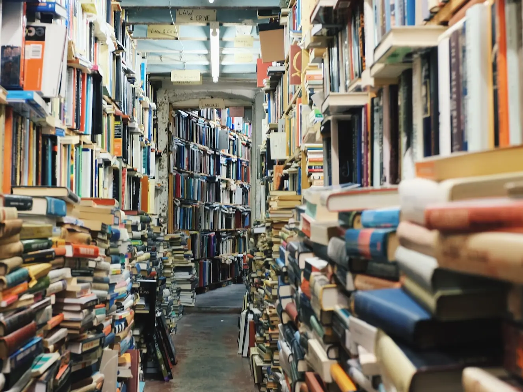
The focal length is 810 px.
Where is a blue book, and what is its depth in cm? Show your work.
Pixel: (419, 322)
Edge pixels: (352, 302), (499, 340)
Span in the image = sqrt((499 - 352)^2 + (340 - 302)^2) = 152 px
Physical span ≈ 19.6 cm
Distance = focal length * physical span / span in the image = 810 * 19.6 / 152 = 104.4 cm
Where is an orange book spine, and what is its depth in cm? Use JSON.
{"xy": [503, 70], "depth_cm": 121.7}
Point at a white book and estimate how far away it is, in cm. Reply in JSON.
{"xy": [515, 71], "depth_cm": 119.0}
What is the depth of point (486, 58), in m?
1.249
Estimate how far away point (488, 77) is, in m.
1.247
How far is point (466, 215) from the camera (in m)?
0.928
